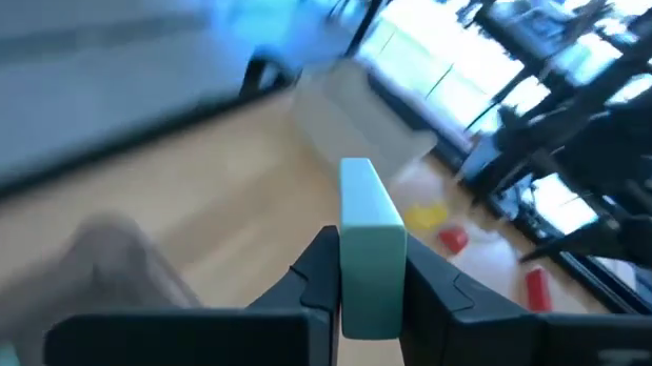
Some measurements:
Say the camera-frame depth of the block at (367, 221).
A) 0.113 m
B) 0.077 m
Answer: B) 0.077 m
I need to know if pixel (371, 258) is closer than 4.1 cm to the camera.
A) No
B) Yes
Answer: A) No
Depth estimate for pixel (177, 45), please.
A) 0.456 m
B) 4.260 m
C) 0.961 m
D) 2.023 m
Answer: D) 2.023 m
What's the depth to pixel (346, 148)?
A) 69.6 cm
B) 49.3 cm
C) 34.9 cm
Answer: B) 49.3 cm
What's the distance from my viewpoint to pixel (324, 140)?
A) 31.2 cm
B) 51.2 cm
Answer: B) 51.2 cm
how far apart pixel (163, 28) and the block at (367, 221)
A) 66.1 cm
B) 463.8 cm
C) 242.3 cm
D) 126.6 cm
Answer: C) 242.3 cm
